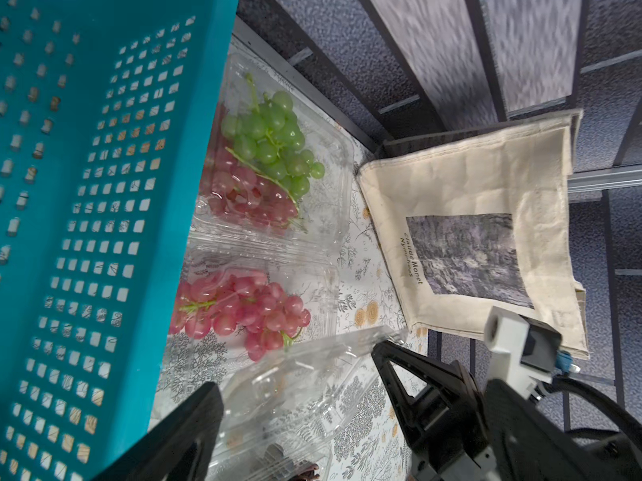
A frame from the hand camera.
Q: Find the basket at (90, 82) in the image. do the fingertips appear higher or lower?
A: Lower.
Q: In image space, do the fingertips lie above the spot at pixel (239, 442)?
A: Yes.
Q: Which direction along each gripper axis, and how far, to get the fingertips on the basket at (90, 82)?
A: Left 17.9 centimetres, up 9.4 centimetres and forward 15.0 centimetres.
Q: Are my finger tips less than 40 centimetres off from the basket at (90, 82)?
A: Yes.
